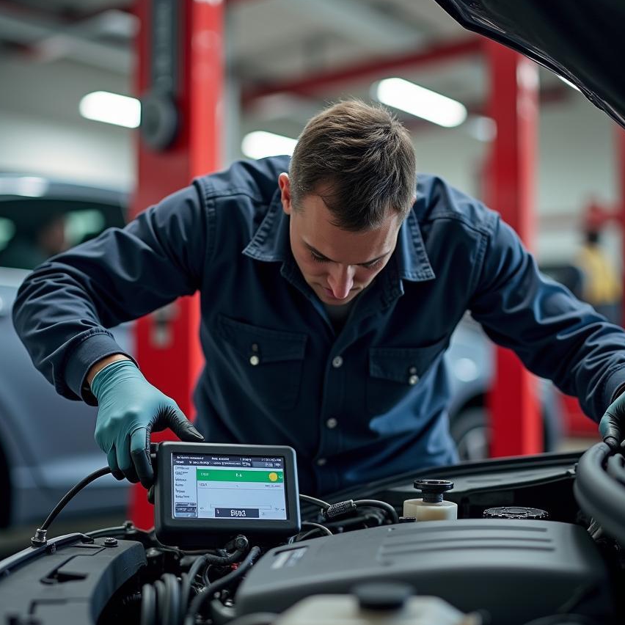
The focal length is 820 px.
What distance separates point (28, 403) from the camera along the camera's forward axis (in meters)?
2.62

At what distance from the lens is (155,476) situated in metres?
1.06

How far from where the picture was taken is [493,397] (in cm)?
342

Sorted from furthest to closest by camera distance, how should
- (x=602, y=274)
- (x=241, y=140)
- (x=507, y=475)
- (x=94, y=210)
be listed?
1. (x=241, y=140)
2. (x=602, y=274)
3. (x=94, y=210)
4. (x=507, y=475)

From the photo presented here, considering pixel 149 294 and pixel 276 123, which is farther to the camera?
pixel 276 123

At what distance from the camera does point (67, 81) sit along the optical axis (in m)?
8.92

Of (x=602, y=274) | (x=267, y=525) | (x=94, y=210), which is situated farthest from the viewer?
(x=602, y=274)

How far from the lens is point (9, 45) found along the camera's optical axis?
8.15 metres

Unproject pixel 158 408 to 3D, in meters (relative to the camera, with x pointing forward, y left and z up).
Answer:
(1.22, 0.23, -0.14)

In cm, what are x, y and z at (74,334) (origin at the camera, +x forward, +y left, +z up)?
(134, 39, -4)

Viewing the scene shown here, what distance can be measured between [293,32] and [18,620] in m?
8.26

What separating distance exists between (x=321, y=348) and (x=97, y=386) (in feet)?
1.40

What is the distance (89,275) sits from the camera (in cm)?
150

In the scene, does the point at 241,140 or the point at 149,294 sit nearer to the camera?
the point at 149,294

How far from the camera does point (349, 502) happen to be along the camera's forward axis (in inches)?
44.1

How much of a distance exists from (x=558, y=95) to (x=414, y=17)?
2732 millimetres

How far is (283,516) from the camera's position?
41.5 inches

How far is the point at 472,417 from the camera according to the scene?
12.5 feet

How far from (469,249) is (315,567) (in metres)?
0.92

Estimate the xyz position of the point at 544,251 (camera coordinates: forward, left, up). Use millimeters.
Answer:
(11779, -3304, 870)

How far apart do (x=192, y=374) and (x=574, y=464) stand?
1.69 metres

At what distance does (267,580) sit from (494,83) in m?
3.18

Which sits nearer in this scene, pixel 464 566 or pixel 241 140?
pixel 464 566
